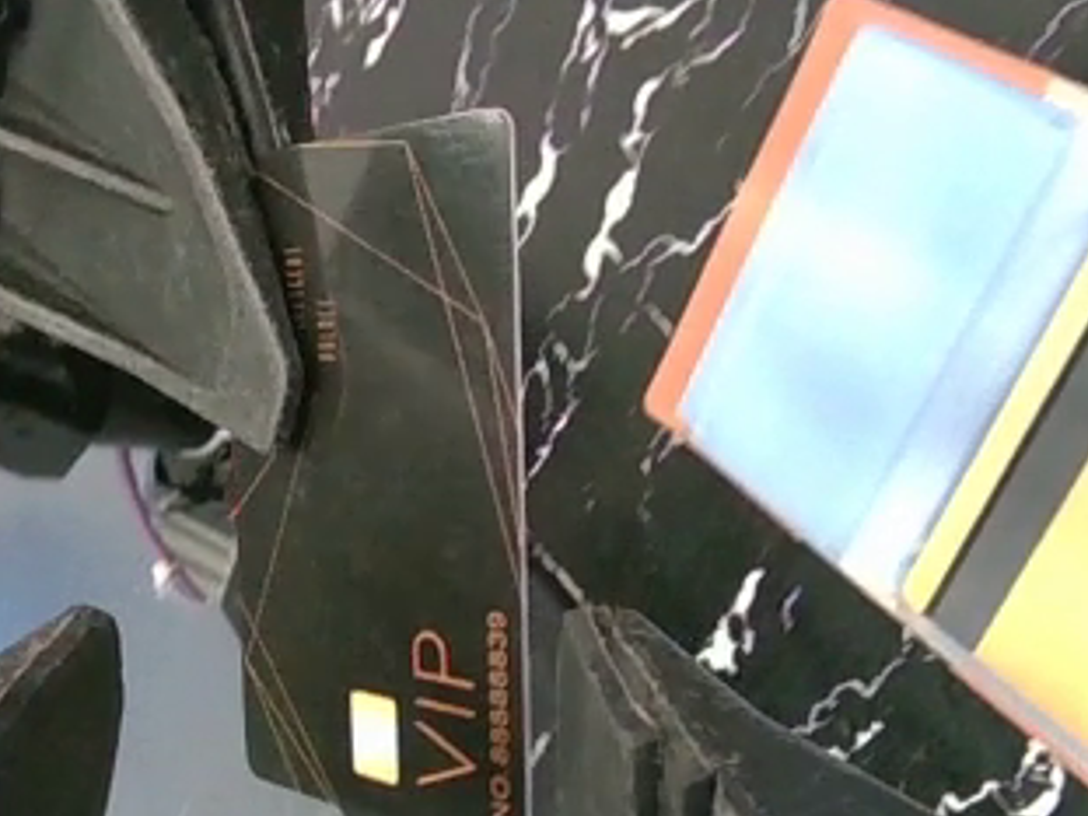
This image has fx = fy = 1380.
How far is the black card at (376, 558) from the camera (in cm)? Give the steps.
True size ≈ 8.4 cm
Endpoints: (376, 134), (376, 814)
Size in pixels = 814 - 134 = 680 px
Distance = focal length · true size / size in pixels = 1380 · 8.4 / 680 = 17.0 cm
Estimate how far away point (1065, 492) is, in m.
0.240
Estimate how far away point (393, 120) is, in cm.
44.3
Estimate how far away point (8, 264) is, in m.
0.206
